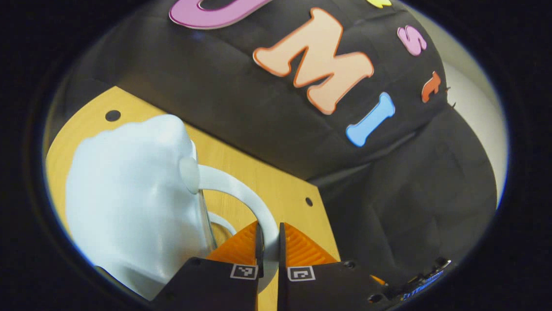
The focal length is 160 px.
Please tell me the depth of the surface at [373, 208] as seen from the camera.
627 mm
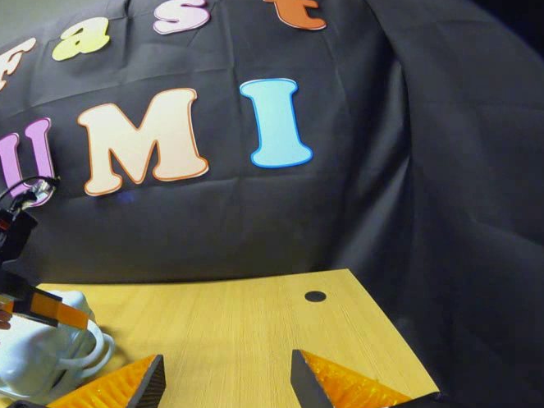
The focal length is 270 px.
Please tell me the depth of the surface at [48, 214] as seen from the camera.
633 mm
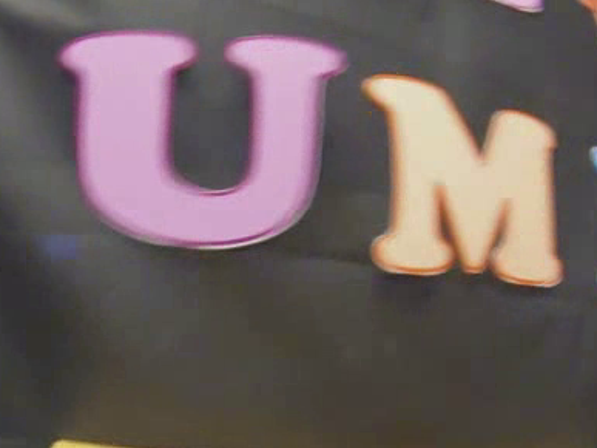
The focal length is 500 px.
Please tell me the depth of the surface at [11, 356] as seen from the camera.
558 mm
